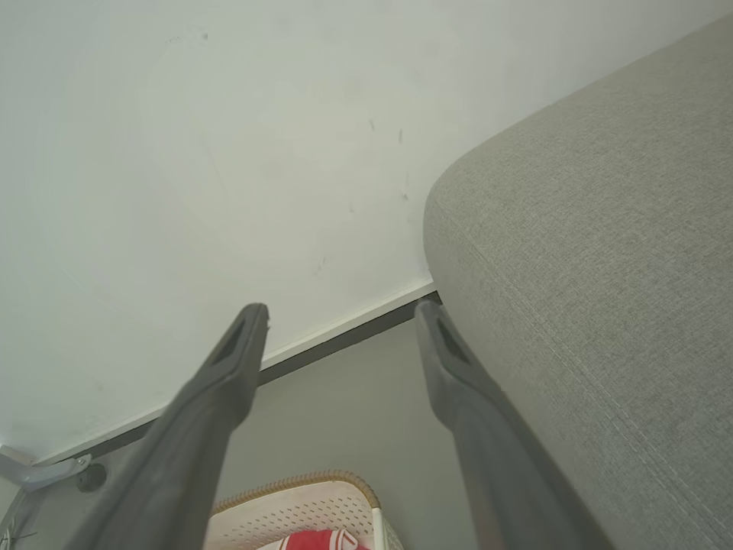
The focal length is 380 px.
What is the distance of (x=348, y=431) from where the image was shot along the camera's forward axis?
2.145ft

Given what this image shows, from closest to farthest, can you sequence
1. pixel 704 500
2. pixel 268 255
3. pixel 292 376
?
pixel 704 500 → pixel 268 255 → pixel 292 376

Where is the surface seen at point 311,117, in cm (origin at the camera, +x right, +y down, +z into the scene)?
(-8.4, -23.6, 57.4)

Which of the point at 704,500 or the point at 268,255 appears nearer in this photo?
the point at 704,500

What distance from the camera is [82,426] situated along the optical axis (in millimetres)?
845

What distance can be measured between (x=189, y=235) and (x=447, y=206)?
0.45 m

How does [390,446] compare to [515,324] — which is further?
[390,446]

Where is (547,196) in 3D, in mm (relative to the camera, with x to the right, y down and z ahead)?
(153, -66, 325)

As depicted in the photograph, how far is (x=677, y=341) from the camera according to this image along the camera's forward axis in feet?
0.64

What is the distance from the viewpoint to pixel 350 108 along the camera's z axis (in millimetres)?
574

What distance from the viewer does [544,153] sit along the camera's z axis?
37.2cm

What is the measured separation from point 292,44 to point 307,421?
0.63 m

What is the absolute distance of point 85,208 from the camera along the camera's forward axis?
59.6 centimetres

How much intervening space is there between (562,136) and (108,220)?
670 millimetres

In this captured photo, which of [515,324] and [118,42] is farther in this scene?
[118,42]

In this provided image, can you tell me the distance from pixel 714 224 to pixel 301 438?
66.4 cm

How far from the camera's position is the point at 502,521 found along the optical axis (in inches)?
2.28

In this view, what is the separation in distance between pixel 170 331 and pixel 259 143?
0.42 meters

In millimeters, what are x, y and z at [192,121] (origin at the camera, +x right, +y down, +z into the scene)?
(-258, -227, 555)

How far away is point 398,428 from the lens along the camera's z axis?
0.62 metres

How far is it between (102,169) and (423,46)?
514 millimetres

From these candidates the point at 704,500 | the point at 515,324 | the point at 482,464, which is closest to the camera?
the point at 482,464

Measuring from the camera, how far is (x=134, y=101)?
531 millimetres
